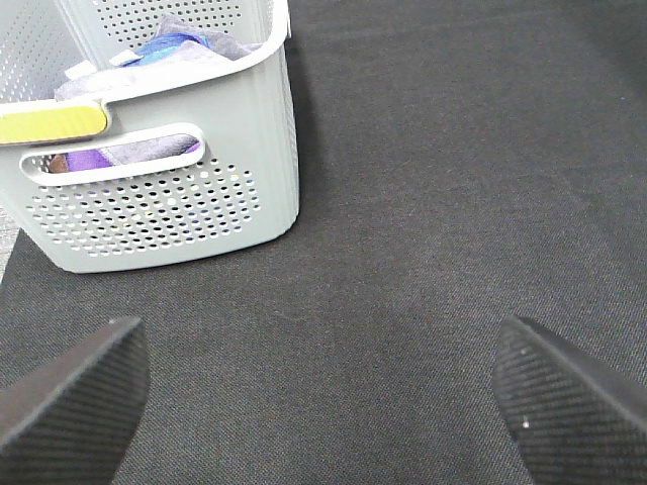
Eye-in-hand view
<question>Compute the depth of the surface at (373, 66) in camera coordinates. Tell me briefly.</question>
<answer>The distance from the camera to the surface at (373, 66) is 607 mm.</answer>
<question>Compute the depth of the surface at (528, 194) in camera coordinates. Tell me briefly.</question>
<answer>The distance from the camera to the surface at (528, 194) is 456 mm.</answer>
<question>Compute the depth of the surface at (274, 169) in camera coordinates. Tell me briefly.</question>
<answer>The distance from the camera to the surface at (274, 169) is 373 mm.</answer>
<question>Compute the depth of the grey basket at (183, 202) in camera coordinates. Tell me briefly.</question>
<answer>The distance from the camera to the grey basket at (183, 202) is 372 mm.</answer>
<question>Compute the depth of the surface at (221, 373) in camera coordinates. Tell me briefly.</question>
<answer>The distance from the camera to the surface at (221, 373) is 372 mm.</answer>
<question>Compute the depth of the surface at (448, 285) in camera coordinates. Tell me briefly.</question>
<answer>The distance from the camera to the surface at (448, 285) is 402 mm.</answer>
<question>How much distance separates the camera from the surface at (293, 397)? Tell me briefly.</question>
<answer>From the lens, the surface at (293, 397) is about 355 mm away.</answer>
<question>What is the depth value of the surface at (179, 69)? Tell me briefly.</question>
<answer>Seen from the camera, the surface at (179, 69) lies at a depth of 464 mm.</answer>
